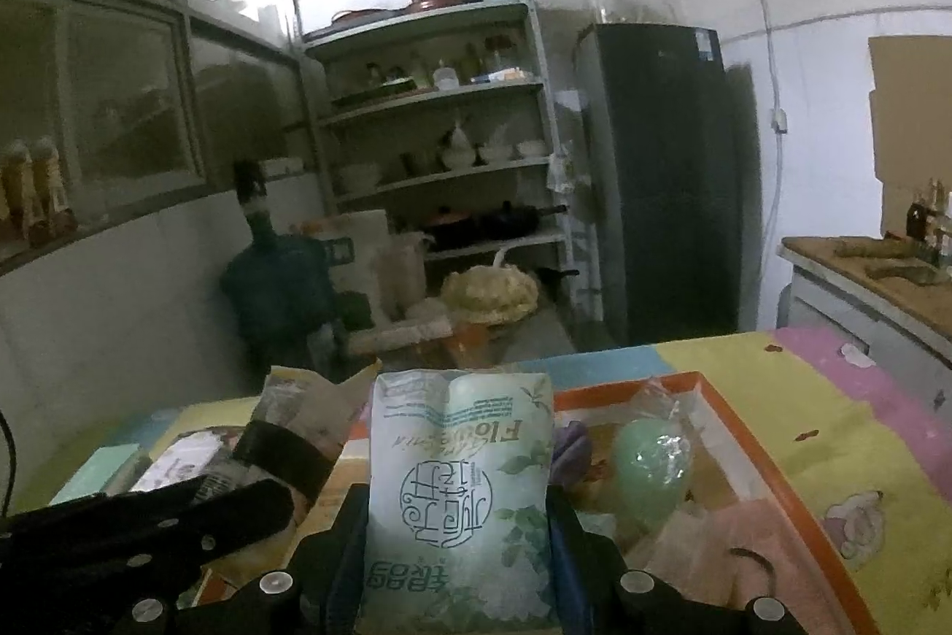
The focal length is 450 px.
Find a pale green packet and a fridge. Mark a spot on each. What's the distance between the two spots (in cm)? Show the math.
Pale green packet: at (460, 447), depth ≈ 11.6 cm
Fridge: at (654, 95), depth ≈ 135.9 cm
Gap across the image ≈ 132.5 cm
Depth gap = 135.9 − 11.6 = 124.3 cm
Total distance = √(gap across the image² + depth gap²) = √(132.5² + 124.3²) = 181.7 cm
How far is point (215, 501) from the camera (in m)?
0.123
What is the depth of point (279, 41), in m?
1.442
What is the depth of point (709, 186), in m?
1.549
